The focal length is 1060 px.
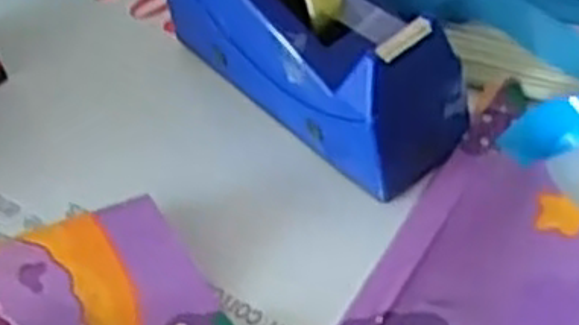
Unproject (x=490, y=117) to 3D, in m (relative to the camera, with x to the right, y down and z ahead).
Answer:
(0.114, -0.026, 0.597)

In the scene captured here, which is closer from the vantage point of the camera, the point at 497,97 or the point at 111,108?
the point at 497,97

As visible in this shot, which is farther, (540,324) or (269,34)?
(269,34)

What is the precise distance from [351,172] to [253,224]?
0.089 m

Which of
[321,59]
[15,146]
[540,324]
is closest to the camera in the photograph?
[540,324]

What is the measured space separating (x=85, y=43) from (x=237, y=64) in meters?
0.132

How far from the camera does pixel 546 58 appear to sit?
62.1 centimetres

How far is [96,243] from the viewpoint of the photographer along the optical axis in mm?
576

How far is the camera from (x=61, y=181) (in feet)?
2.147

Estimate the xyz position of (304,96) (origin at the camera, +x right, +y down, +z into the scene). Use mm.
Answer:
(8, -36, 576)

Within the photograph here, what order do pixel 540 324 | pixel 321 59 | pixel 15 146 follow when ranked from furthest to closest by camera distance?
pixel 15 146, pixel 321 59, pixel 540 324

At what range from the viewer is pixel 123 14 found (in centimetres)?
73.4

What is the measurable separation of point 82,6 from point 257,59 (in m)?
0.188

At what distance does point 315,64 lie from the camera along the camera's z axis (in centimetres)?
56.8

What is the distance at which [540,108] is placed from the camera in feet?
1.946

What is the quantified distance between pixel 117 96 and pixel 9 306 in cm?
17.4

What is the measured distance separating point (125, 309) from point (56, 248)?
5.3 cm

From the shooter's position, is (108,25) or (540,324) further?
(108,25)

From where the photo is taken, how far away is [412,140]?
558mm

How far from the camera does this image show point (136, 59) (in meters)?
0.706

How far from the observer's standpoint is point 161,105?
690 millimetres

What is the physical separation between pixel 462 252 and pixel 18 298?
0.234 meters

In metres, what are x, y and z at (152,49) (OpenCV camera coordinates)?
(-0.090, -0.075, 0.713)
